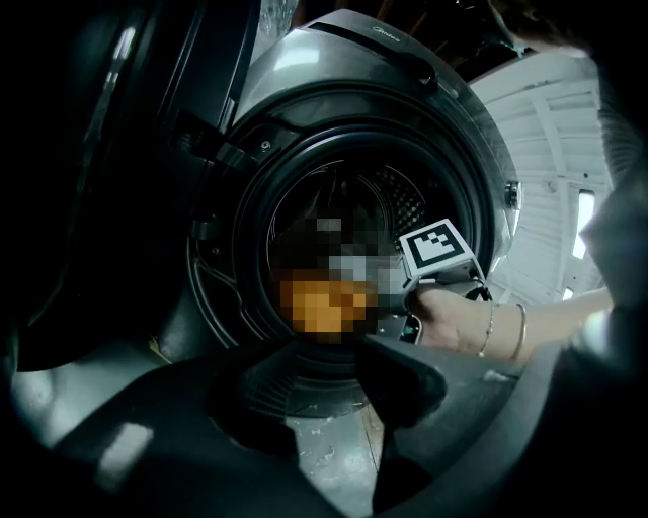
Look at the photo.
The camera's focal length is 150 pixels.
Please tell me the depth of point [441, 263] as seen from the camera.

Close to 12.9 centimetres.

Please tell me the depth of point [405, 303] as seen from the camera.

Close to 14.3 centimetres.

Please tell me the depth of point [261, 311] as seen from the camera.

Close to 20.7 centimetres.

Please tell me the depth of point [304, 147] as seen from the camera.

Close to 14.2 centimetres.

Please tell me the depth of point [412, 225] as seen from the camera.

Close to 48.4 centimetres.

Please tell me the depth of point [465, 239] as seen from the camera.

Close to 20.4 centimetres.

